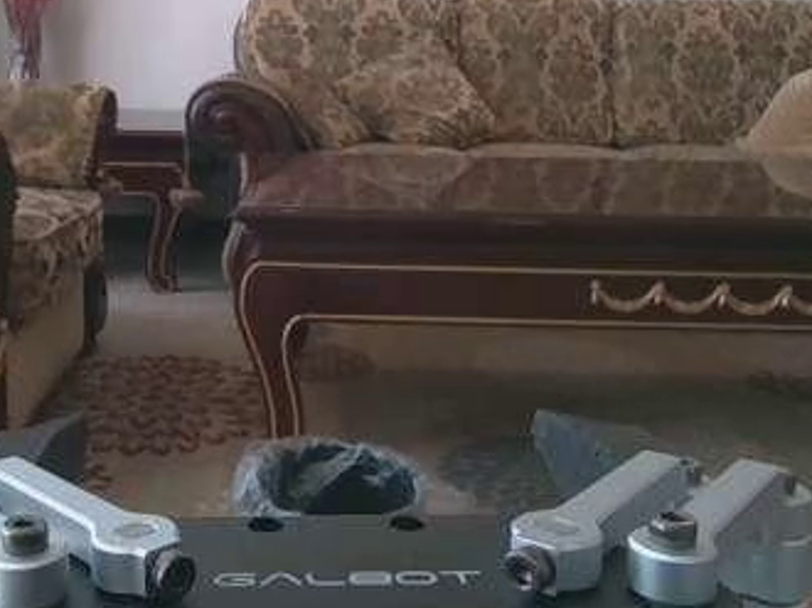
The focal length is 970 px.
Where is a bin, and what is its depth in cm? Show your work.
Position in the image: (328, 473)
Opposite edges: (234, 476), (421, 476)
Span in pixels = 421 - 234 = 187 px
True span ≈ 23.6 cm
Distance from the camera = focal length · true span / span in pixels = 970 · 23.6 / 187 = 122.4 cm
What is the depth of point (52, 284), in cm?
176.2
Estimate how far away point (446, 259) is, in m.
1.648
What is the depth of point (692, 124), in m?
3.221
